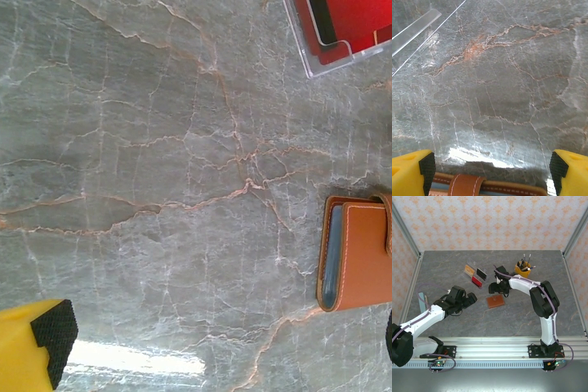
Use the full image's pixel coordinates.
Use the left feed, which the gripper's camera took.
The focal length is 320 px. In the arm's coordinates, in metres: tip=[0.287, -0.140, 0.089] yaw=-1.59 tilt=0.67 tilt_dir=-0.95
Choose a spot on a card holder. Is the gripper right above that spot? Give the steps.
Card holder: pixel (379, 257)
Where the gripper would land: (148, 257)
Offset right in the picture ≈ 0.153 m
Offset up in the picture ≈ -0.018 m
Picture right, in the arm's axes = (cos(yaw), sin(yaw)) = (cos(-1.59), sin(-1.59)) = (-0.019, -1.000)
Picture up, in the arm's axes = (-sin(yaw), cos(yaw)) = (1.000, -0.019)
Move = offset right × picture right + offset up × picture up = 0.153 × (-0.019, -1.000) + (-0.018) × (1.000, -0.019) = (-0.021, -0.153) m
New position = tip + move = (0.287, -0.140) + (-0.021, -0.153) = (0.266, -0.293) m
Distance to move = √((-0.021)² + (-0.153)²) = 0.154 m
Lined up (within 0.02 m)? 0.154 ≥ 0.02, so no
